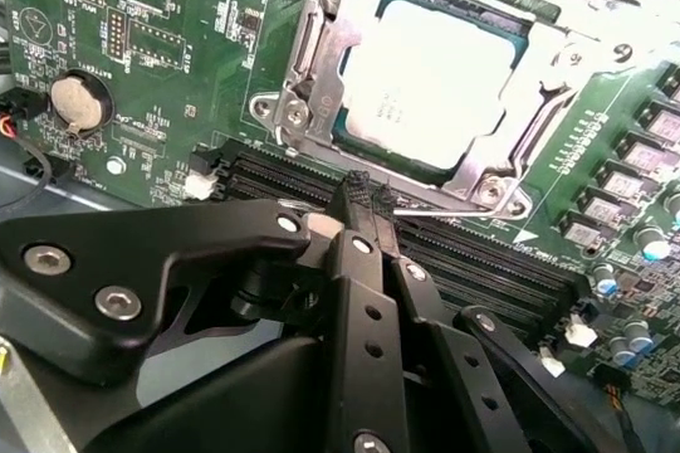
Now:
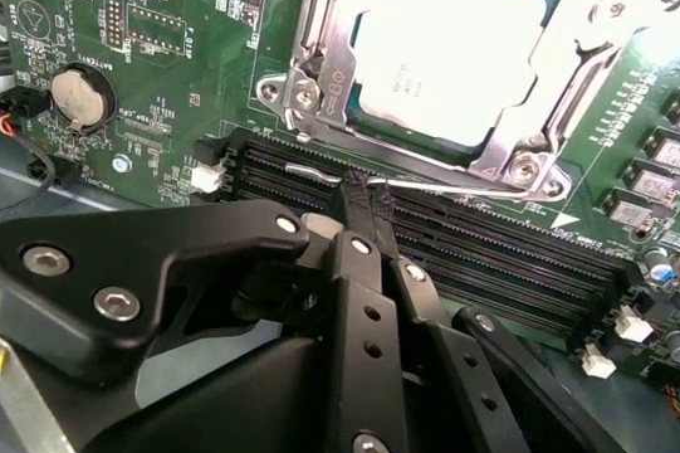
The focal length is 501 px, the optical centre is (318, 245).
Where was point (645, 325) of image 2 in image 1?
[591, 332]
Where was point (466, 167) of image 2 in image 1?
[440, 187]
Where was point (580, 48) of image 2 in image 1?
[543, 88]
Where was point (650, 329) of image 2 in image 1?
[595, 335]
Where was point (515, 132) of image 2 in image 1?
[485, 158]
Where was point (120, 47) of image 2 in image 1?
[120, 58]
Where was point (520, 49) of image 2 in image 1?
[492, 87]
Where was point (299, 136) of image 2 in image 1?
[288, 151]
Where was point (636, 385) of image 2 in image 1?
[583, 384]
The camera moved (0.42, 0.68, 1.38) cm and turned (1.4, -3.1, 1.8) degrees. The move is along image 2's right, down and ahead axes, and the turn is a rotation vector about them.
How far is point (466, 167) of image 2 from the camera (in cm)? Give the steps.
Match in image 1: (440, 187)
Lens distortion: small
Corrected for the turn = (440, 187) rotated by (-1.4, 3.1, -1.8) degrees = (467, 194)
Shift in y = 194 − 167 = 27 px
Pixels from centre = 194 − 245 = -51 px
Depth = (focal length × move down − pixels from centre × move ahead) / shift = (501 × 0.68 − (-51) × 1.38) / 27 = (340.68 − (-70.38)) / 27 = 411.06 / 27 = 15.2 cm
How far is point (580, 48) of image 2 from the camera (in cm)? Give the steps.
Match in image 1: (543, 88)
Lens distortion: small
Corrected for the turn = (543, 88) rotated by (-1.4, 3.1, -1.8) degrees = (570, 90)
Shift in y = 90 − 48 = 42 px
Pixels from centre = 90 − 245 = -155 px
Depth = (focal length × move down − pixels from centre × move ahead) / shift = (501 × 0.68 − (-155) × 1.38) / 42 = (340.68 − (-213.9)) / 42 = 554.58 / 42 = 13.2 cm
